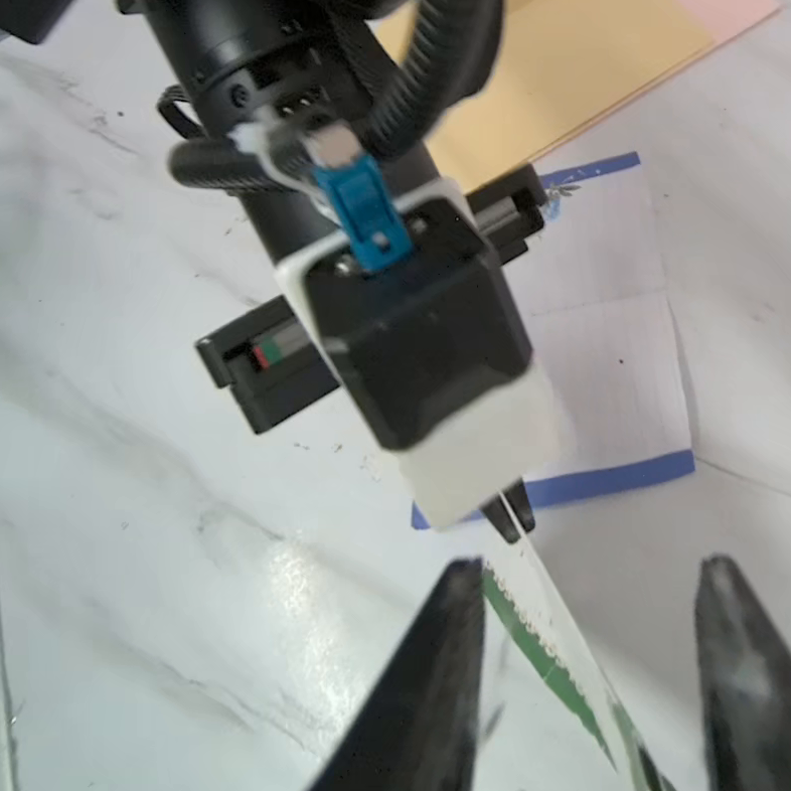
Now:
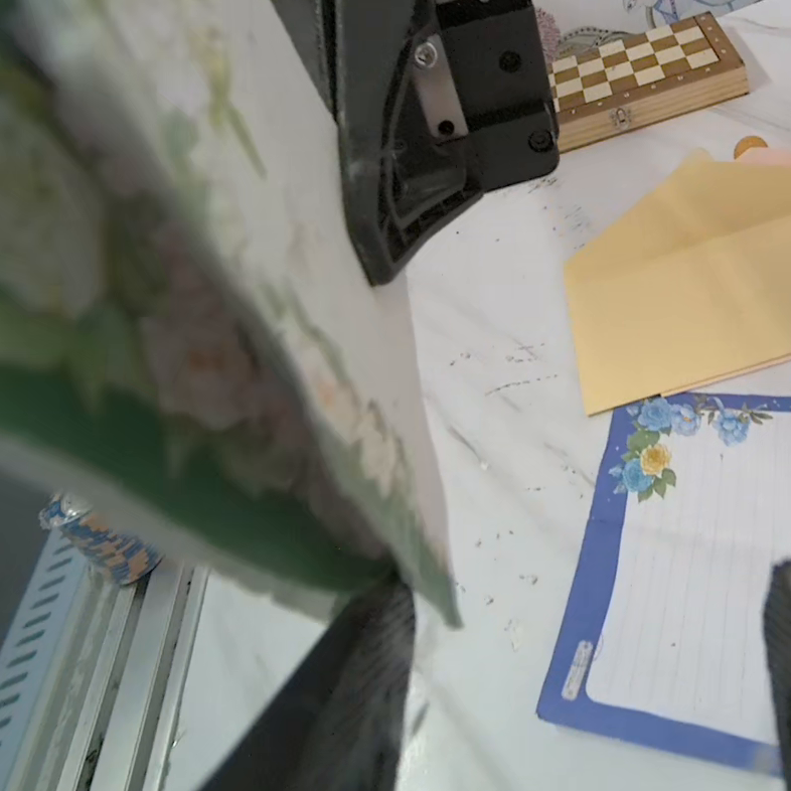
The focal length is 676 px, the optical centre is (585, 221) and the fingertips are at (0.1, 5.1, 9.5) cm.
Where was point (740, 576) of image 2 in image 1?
[578, 329]
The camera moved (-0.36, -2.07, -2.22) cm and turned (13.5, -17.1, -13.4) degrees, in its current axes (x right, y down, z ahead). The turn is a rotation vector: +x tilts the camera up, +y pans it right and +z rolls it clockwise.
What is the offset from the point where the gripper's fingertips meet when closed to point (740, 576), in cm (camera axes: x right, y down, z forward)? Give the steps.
In image 1: (578, 329)
Lens distortion: small, but non-square pixels can throw off triangulation
Depth ≈ 31.9 cm
Right of the camera ≈ 7.3 cm
Down from the camera ≈ 15.7 cm
From the fingertips = (right, down, depth) − fingertips = (7.3, 15.7, 31.9) − (0.1, 5.1, 9.5) = (7.2, 10.6, 22.4) cm
Between the fingers? no
